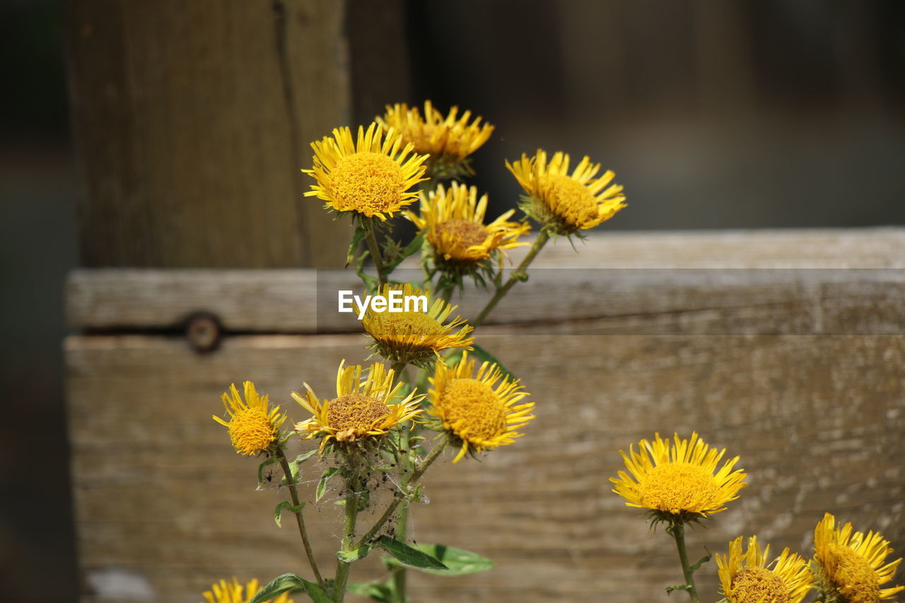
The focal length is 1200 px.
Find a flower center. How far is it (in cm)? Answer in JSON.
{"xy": [679, 488], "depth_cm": 29.0}
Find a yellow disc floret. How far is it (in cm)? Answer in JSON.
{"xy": [679, 479], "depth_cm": 29.2}
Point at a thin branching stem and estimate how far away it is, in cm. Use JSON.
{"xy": [299, 513], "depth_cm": 28.8}
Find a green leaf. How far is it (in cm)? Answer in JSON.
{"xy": [454, 560], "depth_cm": 35.6}
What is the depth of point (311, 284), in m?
0.45
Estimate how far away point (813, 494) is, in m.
0.40
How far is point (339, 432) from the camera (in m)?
0.27
